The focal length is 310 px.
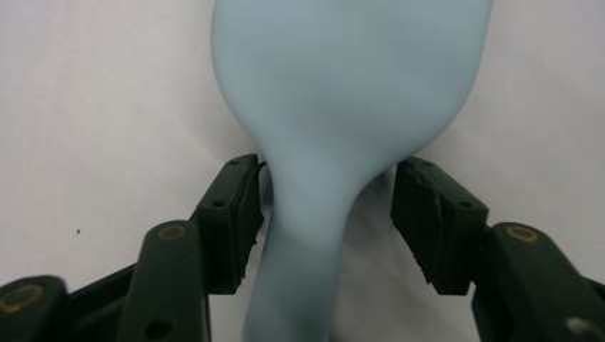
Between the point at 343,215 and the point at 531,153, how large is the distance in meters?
0.08

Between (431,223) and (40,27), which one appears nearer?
(431,223)

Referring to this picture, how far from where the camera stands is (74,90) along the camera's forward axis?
0.11 metres

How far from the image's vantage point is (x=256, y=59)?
0.07 metres

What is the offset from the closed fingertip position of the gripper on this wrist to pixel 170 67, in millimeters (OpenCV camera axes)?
(-57, -45, 2)

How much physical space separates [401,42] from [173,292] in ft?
0.22

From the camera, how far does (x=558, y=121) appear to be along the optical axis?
110 mm

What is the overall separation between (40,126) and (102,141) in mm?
24

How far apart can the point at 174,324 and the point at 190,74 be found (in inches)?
3.65

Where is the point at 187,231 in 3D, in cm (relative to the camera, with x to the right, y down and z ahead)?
(-2.4, 1.3, 6.6)

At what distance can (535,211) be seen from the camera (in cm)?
10.8

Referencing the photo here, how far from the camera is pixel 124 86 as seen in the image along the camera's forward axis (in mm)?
114

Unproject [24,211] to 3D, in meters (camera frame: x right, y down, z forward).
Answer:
(-0.100, 0.015, 0.111)

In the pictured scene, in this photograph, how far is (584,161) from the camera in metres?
0.11

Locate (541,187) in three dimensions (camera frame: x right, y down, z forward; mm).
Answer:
(84, 6, 108)

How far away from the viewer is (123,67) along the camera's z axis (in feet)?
0.38

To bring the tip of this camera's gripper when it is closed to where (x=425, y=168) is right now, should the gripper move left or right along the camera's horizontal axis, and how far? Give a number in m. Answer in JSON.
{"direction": "right", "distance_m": 0.026}

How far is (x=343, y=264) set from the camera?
0.11 meters

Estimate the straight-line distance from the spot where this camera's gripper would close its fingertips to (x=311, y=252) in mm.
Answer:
38

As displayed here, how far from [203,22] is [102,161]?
63 millimetres

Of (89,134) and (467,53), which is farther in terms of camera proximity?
(89,134)

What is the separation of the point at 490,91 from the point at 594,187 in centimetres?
4.9

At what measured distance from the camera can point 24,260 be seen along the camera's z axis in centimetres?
11.0

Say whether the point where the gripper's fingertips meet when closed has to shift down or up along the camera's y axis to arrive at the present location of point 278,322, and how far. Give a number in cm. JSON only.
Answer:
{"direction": "down", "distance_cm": 3.2}
